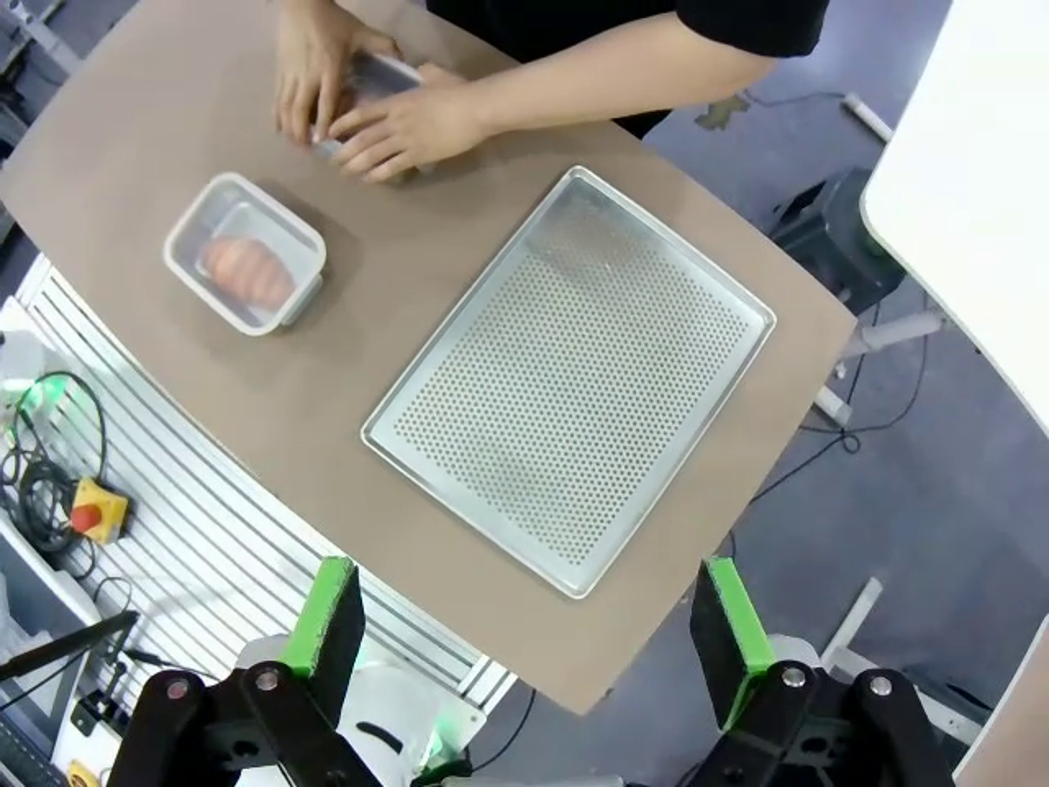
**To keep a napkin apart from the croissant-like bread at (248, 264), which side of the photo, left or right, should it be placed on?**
right

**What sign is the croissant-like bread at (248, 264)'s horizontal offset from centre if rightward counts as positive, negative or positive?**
negative

